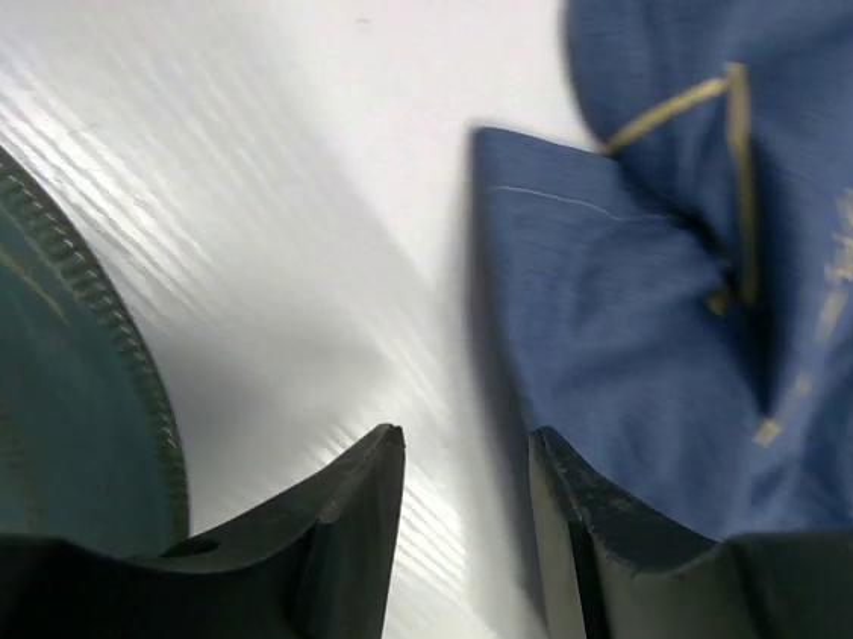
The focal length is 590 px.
Is the cloth near [732, 302] positioned less than 0.3 m from the arm's fingertips? Return JSON.
=> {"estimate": true}
